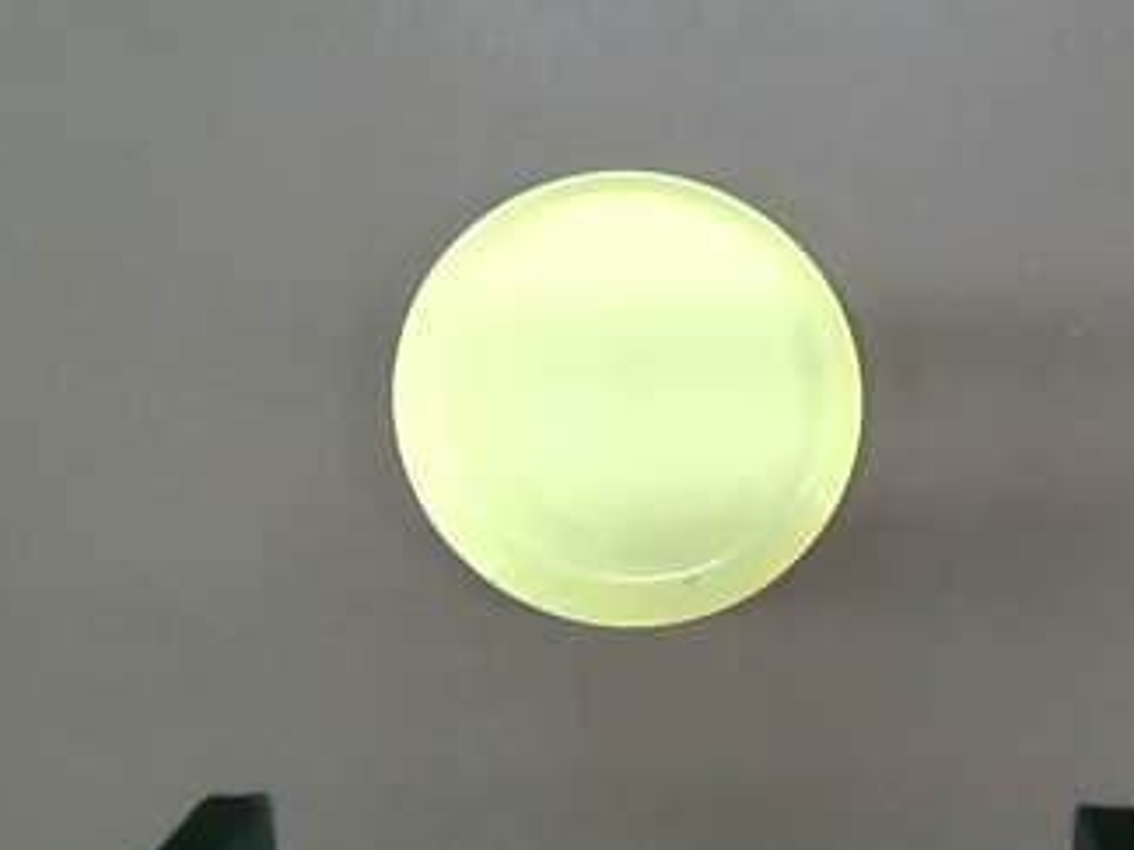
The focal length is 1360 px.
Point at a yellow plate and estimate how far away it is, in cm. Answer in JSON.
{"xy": [621, 369], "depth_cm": 55.1}
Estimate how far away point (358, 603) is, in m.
0.570
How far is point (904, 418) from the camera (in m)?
0.556
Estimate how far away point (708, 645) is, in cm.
57.4
